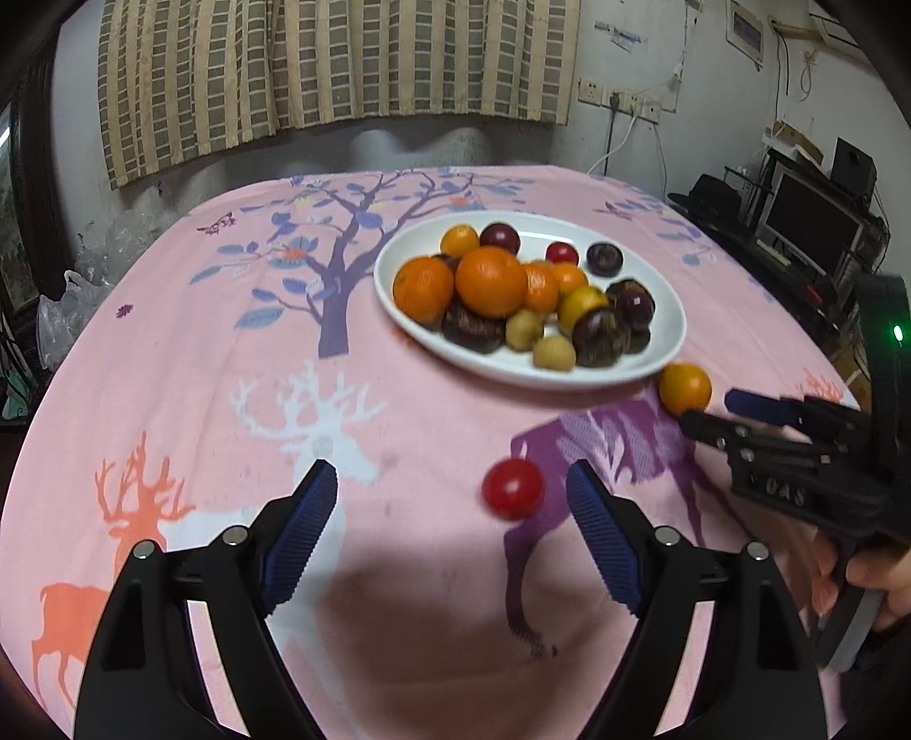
How broad is the red cherry tomato at 513,488?
=> About 3.0 cm
The pink tablecloth at 171,353 is how far from the camera?
=> About 22.2 cm
